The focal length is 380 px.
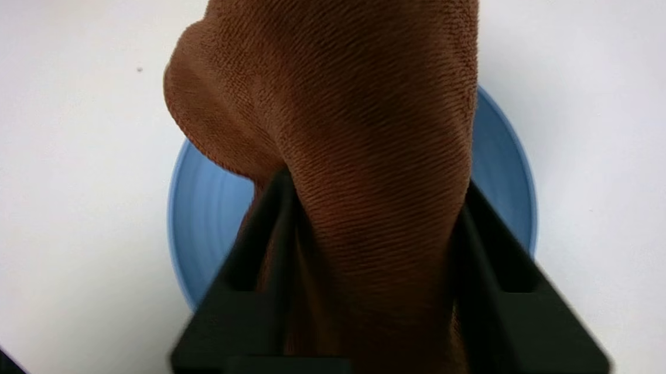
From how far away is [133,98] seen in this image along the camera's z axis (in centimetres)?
25.3

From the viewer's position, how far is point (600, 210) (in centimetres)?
22.4

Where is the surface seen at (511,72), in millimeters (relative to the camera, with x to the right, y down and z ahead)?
(111, -72, 237)

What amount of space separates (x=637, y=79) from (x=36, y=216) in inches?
15.47

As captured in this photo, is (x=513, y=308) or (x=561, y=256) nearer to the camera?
(x=513, y=308)

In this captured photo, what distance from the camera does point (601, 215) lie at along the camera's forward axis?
0.734 ft

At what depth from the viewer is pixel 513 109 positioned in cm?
23.4

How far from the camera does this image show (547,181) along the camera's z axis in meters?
0.228

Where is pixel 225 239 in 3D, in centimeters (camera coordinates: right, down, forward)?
(-6.6, 3.2, 23.2)

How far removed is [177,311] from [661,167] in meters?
0.306

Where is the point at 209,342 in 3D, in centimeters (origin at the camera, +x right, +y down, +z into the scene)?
(-2.4, 3.0, 7.2)

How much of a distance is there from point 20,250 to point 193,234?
12.8 cm

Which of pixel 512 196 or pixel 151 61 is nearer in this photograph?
pixel 512 196

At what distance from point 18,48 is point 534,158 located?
352 mm

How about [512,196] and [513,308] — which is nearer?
[513,308]

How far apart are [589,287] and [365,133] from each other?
0.683ft

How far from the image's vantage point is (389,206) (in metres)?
0.090

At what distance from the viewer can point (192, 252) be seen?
218 millimetres

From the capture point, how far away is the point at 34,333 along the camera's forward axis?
0.240 meters

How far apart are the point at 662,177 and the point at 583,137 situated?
0.164 ft

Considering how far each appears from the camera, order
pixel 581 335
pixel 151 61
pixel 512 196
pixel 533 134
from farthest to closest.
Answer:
1. pixel 151 61
2. pixel 533 134
3. pixel 512 196
4. pixel 581 335

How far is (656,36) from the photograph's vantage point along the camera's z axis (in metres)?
0.233

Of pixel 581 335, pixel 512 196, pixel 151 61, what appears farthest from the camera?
pixel 151 61
